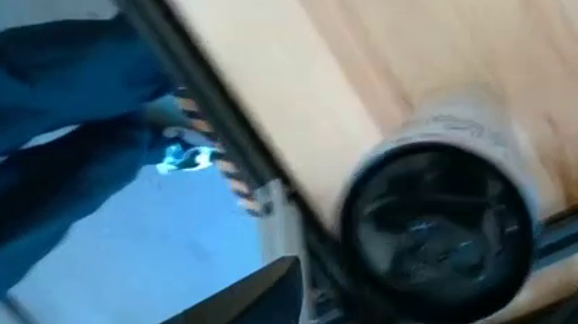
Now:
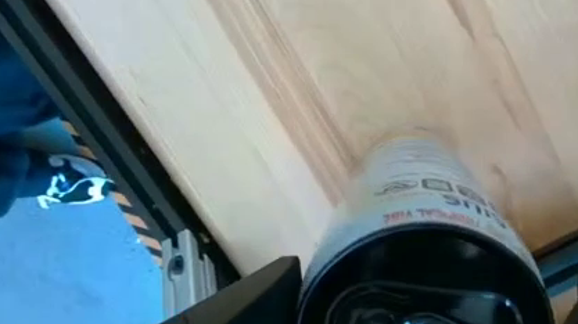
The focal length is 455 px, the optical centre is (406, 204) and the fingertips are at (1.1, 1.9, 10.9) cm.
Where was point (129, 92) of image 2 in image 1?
[227, 63]
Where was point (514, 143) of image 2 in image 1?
[568, 93]
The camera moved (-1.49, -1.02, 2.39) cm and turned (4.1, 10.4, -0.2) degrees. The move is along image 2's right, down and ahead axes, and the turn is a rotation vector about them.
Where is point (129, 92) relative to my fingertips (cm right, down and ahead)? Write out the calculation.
Match in image 1: (227, 63)
Lens distortion: small
Without the rotation = (227, 63) rotated by (-4.1, -10.4, 0.2) degrees = (129, 86)
Shift in y = 86 - 92 = -6 px, too small to triangulate
Depth by eye: about 23.7 cm
Right of the camera: about -14.6 cm
Down from the camera: about -6.0 cm
From the fingertips = (right, down, depth) - fingertips = (-14.6, -6.0, 23.7) - (1.1, 1.9, 10.9) = (-15.7, -7.9, 12.8) cm
Between the fingers? no
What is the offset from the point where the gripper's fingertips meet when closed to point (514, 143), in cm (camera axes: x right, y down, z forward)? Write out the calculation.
Match in image 1: (568, 93)
Lens distortion: small
Without the rotation = (568, 93) rotated by (-4.1, -10.4, 0.2) degrees = (478, 132)
Shift in x = 478 - 514 = -36 px
Pixels from centre = 478 - 406 = 72 px
Depth = (focal length * move right - pixels from centre * move ahead) / shift = (455 * (-1.49) - 72 * 2.39) / (-36) = (-677.95 - 172.08) / (-36) = -850.03 / (-36) = 23.6 cm
Right of the camera = (x - centre x) * depth / focal length = (514 - 406) * 23.6 / 455 = 5.6 cm
Down from the camera = (y - centre y) * depth / focal length = (143 - 204) * 23.6 / 455 = -3.2 cm
From the fingertips = (right, down, depth) - fingertips = (5.6, -3.2, 23.6) - (1.1, 1.9, 10.9) = (4.5, -5.1, 12.7) cm
Between the fingers? no
